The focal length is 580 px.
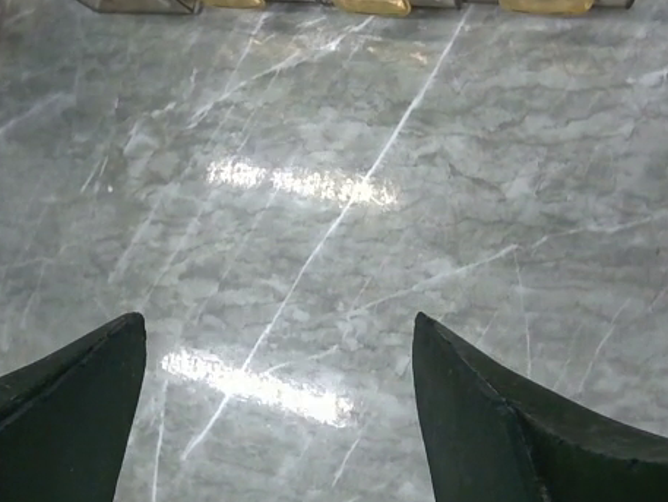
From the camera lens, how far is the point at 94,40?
371 millimetres

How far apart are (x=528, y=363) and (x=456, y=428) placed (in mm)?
195

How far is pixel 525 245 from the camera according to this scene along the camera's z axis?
0.954ft

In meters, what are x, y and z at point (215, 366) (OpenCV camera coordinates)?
(-0.069, 0.068, 0.332)

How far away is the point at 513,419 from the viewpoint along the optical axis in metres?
0.08

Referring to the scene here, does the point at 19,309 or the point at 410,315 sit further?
the point at 19,309

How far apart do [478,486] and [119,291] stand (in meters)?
0.30

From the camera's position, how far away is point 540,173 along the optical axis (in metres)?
0.29

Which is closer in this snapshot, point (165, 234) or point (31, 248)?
point (165, 234)

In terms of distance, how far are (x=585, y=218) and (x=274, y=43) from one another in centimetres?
19.5

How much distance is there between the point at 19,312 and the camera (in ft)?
1.23

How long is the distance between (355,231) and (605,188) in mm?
124

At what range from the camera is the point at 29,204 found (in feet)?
1.24

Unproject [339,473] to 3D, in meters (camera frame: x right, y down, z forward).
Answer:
(0.003, 0.120, 0.309)

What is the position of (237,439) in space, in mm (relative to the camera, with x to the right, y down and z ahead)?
(-56, 108, 326)

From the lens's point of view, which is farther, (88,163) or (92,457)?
(88,163)

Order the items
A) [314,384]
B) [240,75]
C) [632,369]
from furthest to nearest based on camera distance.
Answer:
[240,75]
[314,384]
[632,369]

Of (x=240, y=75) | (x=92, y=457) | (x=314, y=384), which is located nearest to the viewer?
(x=92, y=457)

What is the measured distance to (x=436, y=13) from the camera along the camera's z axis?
310mm

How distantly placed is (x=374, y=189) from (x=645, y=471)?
268mm

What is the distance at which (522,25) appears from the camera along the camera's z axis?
0.30m

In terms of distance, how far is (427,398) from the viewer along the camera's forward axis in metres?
0.13

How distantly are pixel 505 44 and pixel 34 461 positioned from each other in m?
0.29
